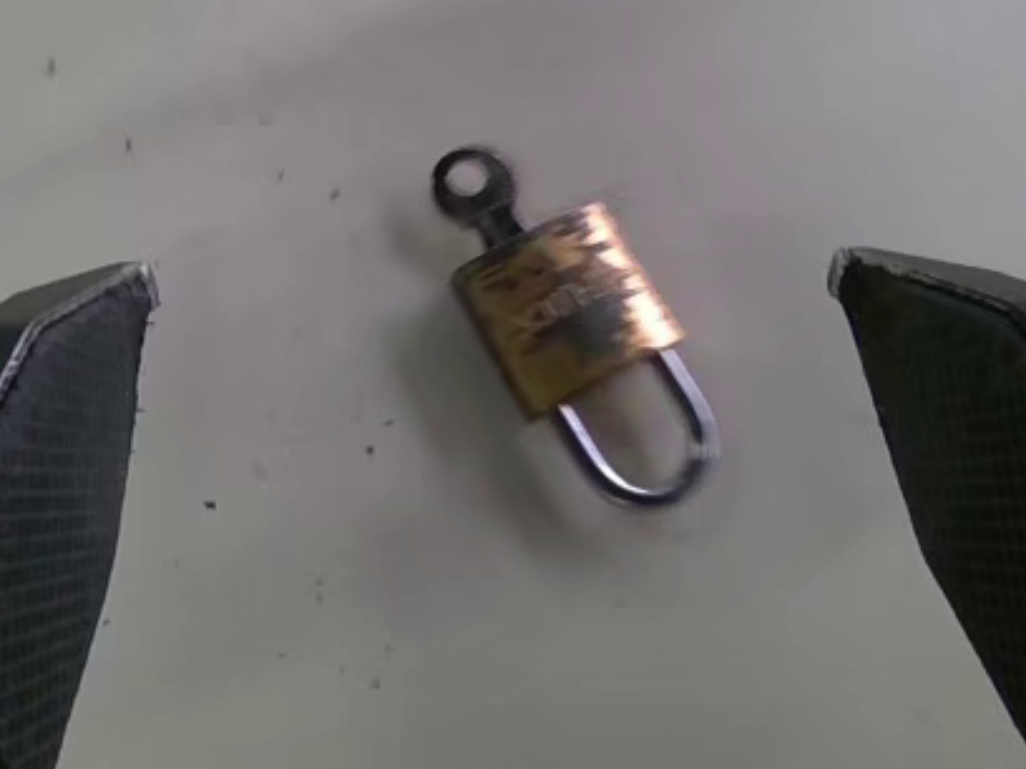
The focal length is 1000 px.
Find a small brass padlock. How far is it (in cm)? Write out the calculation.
Location: (557, 295)
Edge pixels: (466, 148), (680, 497)
Size in the image = √((680 − 466)² + (497 − 148)²) = 409 px
True size ≈ 5.5 cm
Depth = focal length × true size ÷ size in the image = 1000 × 5.5 ÷ 409 = 13.4 cm
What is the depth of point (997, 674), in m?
0.077
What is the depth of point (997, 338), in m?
0.075
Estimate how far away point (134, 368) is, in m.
0.096
